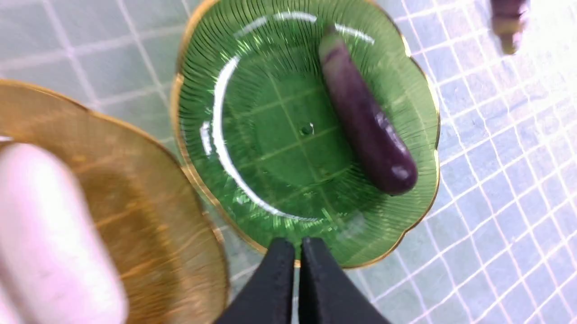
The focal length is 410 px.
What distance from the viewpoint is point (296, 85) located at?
373 mm

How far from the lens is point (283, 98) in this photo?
366 mm

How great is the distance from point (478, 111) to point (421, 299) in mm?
234

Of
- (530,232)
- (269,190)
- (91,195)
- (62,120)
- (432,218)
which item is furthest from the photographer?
(530,232)

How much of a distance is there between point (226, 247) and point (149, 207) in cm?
6.8

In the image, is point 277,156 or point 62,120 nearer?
point 62,120

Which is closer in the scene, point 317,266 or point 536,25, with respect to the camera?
point 317,266

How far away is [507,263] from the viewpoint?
0.461 metres

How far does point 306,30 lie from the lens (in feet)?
1.203

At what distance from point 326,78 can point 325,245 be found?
0.938 feet

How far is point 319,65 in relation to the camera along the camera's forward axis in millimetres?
384

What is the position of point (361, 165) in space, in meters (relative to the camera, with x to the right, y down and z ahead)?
(0.066, -0.002, 0.375)

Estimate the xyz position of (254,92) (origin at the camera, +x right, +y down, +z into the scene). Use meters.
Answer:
(-0.031, -0.065, 0.351)

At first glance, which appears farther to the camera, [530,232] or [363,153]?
[530,232]

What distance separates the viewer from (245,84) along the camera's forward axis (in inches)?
13.53

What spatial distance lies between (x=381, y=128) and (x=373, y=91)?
0.066 m

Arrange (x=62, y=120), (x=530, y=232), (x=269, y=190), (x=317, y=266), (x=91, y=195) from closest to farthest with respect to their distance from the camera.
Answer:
(x=317, y=266) < (x=62, y=120) < (x=91, y=195) < (x=269, y=190) < (x=530, y=232)

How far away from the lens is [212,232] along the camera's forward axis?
281 mm

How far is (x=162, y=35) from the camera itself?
0.325 m

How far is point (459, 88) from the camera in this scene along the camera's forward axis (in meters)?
0.477

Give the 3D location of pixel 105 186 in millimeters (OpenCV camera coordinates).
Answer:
(-129, 13, 286)

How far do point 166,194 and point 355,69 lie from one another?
19.8 centimetres

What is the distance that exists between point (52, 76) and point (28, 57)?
0.019 m
